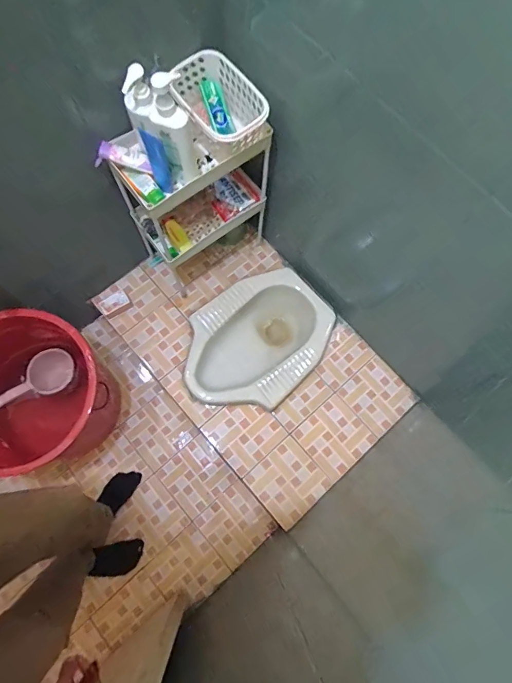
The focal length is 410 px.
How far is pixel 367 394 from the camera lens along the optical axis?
4.375 feet

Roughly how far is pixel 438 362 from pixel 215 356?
78.3 centimetres

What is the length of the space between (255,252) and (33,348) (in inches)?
31.52

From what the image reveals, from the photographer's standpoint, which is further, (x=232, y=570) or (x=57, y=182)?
(x=232, y=570)

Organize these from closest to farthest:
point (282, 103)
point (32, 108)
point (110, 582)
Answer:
point (32, 108) < point (282, 103) < point (110, 582)

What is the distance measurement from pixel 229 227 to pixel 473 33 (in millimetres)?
766

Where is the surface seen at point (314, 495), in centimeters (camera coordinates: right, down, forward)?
(17.9, 46.6, 123.6)

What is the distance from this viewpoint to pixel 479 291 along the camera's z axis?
1.339 m

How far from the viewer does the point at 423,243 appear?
137.2cm

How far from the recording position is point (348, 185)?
1306 millimetres

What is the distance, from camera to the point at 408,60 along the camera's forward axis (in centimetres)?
104.2

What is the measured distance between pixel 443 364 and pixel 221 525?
3.053 feet

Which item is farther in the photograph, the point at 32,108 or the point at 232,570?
the point at 232,570

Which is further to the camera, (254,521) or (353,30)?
(254,521)

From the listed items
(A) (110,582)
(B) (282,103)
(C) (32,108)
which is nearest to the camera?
(C) (32,108)

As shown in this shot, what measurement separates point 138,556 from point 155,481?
0.230m

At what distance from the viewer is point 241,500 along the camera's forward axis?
1.348 metres

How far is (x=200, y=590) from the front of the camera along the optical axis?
1.279 meters

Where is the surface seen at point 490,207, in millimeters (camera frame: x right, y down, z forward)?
(713, -409, 1239)

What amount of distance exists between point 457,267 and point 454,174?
294 mm

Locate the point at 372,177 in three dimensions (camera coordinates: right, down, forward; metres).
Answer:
(0.367, -0.516, 1.281)

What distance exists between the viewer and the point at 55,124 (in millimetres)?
1021

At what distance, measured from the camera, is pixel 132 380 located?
4.750ft
